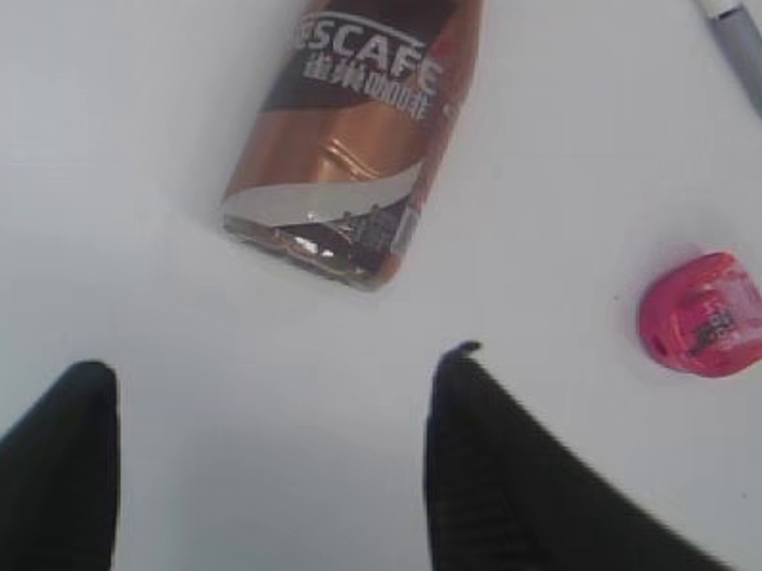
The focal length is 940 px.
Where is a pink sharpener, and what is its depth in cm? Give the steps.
Position in the image: (705, 320)
Endpoints: (647, 350), (758, 294)
Apparent size = sqrt((758 - 647)^2 + (350 - 294)^2) = 124 px
True size ≈ 4.1 cm
Depth = focal length * true size / apparent size = 940 * 4.1 / 124 = 31.1 cm
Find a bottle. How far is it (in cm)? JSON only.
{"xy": [339, 161], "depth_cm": 26.3}
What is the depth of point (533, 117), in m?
0.333
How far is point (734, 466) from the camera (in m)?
0.335
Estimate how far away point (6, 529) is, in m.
0.080
